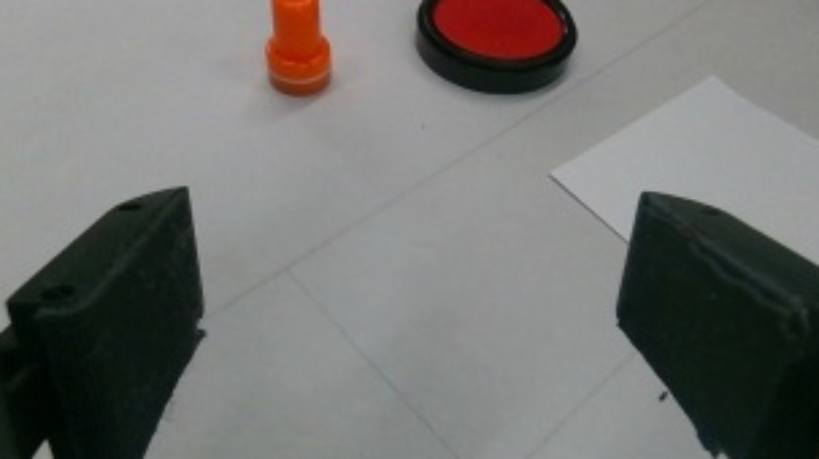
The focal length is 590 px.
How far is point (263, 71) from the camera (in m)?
0.242
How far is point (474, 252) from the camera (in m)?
0.196
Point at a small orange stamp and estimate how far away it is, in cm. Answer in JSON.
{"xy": [298, 41], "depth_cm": 22.1}
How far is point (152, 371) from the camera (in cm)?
8.7
